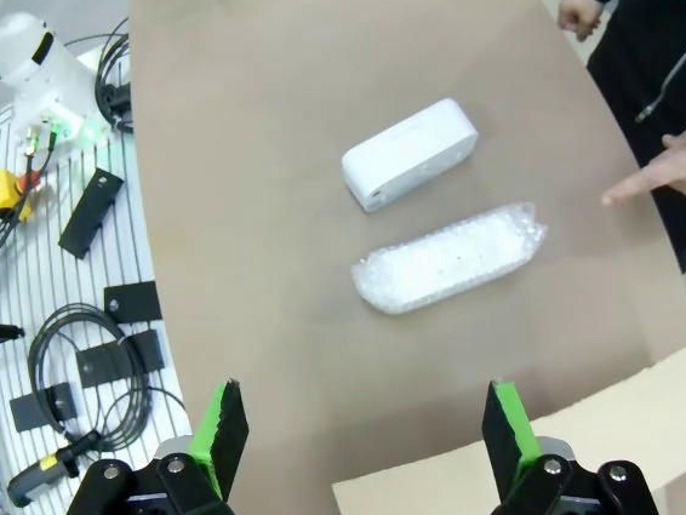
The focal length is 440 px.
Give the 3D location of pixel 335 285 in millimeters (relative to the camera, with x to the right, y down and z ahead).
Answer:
(-8, 29, 453)

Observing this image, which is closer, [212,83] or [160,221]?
[160,221]

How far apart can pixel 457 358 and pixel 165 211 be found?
365 millimetres

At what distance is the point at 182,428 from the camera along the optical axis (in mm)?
574

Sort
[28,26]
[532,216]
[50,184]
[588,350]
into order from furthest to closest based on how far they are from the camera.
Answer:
[50,184] → [28,26] → [588,350] → [532,216]

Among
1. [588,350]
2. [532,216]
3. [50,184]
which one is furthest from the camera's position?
[50,184]

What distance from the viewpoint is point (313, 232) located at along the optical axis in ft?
1.534

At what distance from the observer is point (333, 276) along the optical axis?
455mm

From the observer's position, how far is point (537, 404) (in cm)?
41.0

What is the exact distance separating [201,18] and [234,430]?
613 mm

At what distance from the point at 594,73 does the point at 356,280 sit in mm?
523

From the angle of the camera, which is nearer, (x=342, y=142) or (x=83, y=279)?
(x=342, y=142)

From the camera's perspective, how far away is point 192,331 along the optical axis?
454 millimetres

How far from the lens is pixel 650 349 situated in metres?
0.409

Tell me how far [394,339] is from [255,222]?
195mm

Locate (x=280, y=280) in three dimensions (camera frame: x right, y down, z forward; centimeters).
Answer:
(-6.6, 2.4, 45.9)

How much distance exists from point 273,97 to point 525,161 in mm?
309

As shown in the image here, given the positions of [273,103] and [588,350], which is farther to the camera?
[273,103]

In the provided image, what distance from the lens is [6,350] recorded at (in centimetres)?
61.6

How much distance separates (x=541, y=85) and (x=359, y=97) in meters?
0.232

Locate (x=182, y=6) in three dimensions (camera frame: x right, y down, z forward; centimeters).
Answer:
(-24.4, -38.4, 56.6)

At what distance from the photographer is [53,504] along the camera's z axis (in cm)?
54.6

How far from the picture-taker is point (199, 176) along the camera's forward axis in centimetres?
49.4
